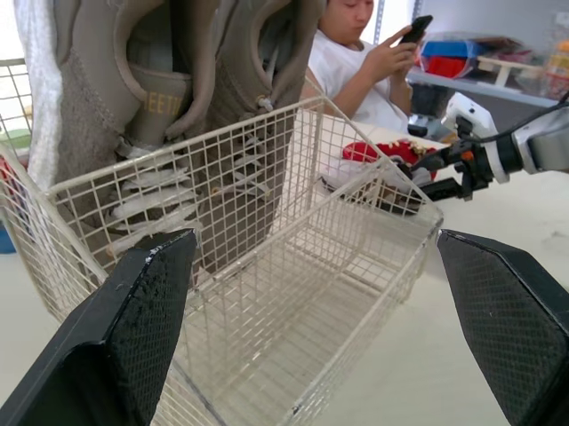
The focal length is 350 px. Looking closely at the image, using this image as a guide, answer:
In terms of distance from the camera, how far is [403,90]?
41.54 inches

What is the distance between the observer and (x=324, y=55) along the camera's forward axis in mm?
1012

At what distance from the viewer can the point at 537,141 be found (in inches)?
14.35

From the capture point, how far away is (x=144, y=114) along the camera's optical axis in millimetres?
193

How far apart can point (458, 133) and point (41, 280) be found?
1.482 ft

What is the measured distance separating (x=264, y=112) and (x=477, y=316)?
0.220 meters

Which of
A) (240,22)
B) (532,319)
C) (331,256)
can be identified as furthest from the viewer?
(331,256)

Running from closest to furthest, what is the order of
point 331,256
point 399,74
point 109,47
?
1. point 109,47
2. point 331,256
3. point 399,74

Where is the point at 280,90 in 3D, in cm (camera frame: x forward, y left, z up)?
(26.6, 0.6, 9.3)

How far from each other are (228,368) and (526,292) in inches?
10.88

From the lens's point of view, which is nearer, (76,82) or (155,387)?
(155,387)

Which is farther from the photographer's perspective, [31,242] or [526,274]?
[31,242]

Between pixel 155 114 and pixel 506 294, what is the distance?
0.187 meters

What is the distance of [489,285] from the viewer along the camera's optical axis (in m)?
0.077

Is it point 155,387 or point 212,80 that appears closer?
point 155,387

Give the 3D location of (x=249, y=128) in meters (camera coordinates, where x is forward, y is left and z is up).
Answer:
(0.272, 0.030, 0.065)

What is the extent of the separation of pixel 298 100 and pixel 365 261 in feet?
0.690

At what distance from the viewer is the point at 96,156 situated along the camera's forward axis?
18.6 centimetres

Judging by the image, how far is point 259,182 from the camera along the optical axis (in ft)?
1.033

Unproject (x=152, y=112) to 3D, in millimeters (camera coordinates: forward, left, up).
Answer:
(195, 76, 56)

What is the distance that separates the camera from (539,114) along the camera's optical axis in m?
0.378

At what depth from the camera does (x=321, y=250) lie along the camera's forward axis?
42.4cm

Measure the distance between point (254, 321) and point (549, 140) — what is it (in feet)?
1.146
